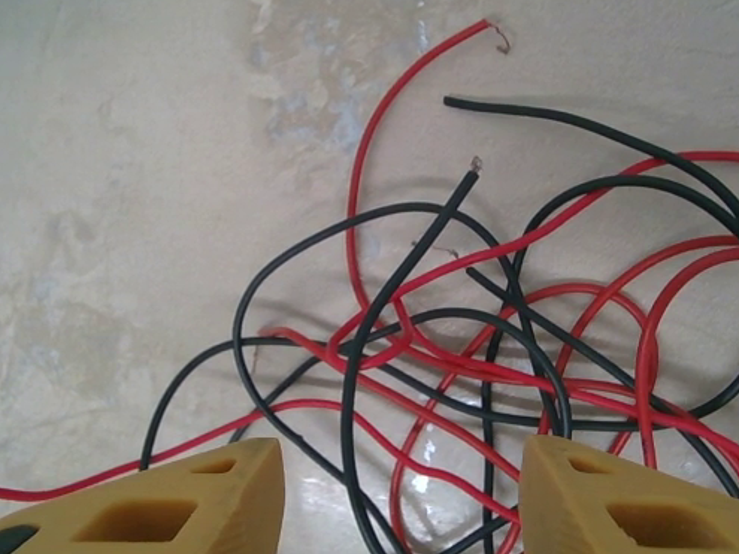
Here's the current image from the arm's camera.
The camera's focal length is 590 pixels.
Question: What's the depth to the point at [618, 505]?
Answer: ~0.071 meters

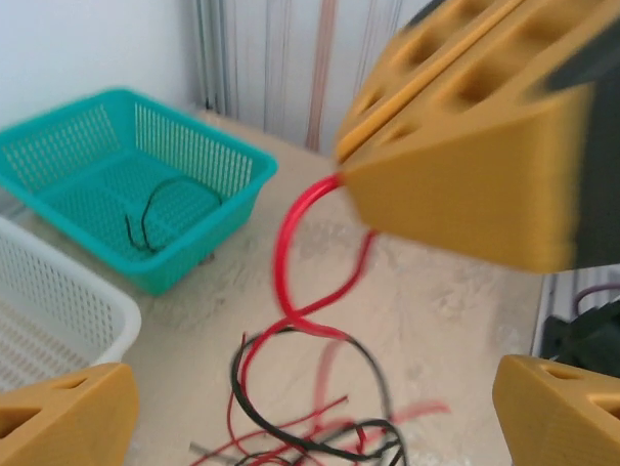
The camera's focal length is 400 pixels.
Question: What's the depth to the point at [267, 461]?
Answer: ~0.392 meters

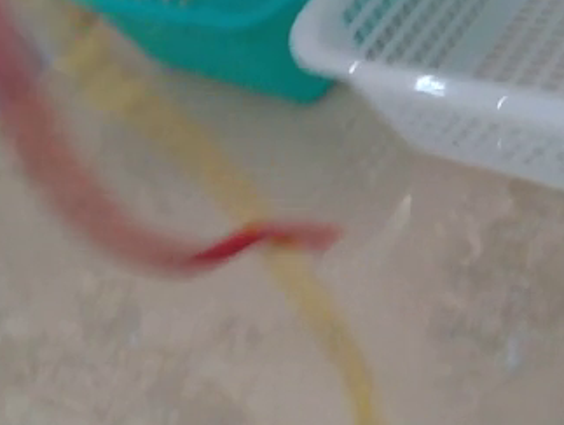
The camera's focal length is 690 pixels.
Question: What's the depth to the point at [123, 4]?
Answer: ~0.471 meters

